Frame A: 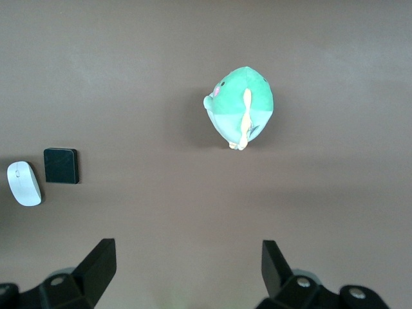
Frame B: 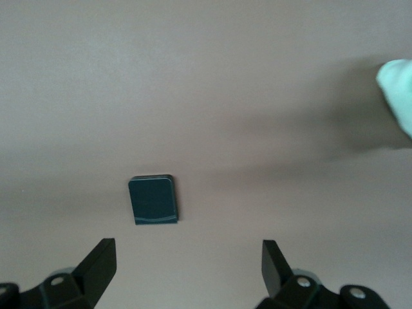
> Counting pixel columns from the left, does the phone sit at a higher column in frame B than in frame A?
Yes.
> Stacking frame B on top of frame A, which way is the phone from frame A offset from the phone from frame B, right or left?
Left.
